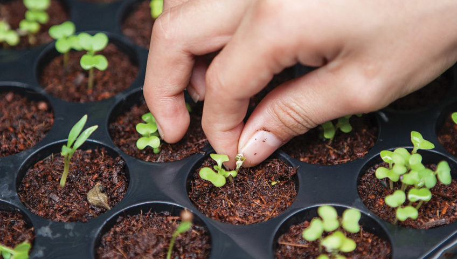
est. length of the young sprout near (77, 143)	3 centimeters
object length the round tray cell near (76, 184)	4 centimeters
